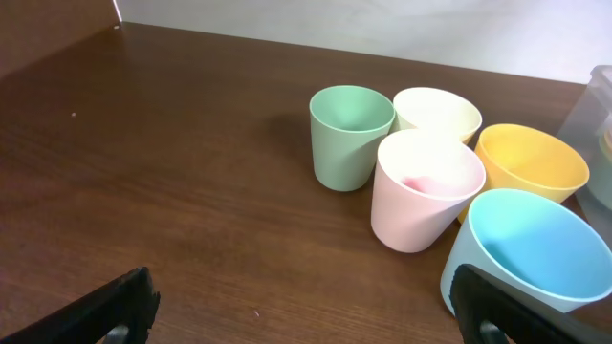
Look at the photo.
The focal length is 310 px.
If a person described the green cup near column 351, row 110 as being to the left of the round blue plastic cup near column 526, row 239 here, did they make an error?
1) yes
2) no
2
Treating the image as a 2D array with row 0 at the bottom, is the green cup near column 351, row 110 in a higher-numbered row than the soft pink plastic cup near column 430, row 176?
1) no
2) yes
2
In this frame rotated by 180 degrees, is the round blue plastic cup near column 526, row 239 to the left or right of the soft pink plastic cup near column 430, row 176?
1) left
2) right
1
